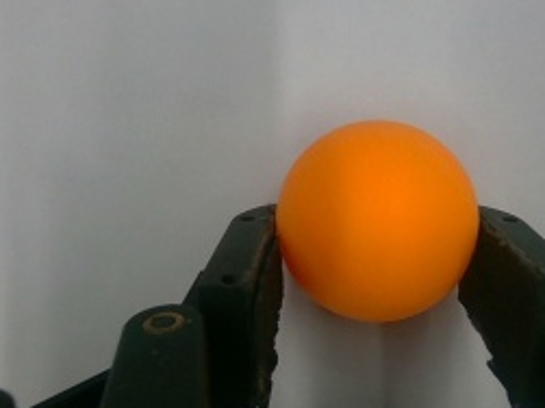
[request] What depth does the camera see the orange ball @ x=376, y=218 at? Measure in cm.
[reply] 7.9 centimeters
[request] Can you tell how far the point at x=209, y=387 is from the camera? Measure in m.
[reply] 0.062 meters
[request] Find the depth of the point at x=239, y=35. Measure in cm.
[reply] 12.9 centimeters
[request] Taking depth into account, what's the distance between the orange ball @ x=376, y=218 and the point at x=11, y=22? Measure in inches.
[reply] 4.7 inches
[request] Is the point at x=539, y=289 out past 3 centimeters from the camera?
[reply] Yes
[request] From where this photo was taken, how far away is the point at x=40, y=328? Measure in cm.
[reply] 13.4 centimeters
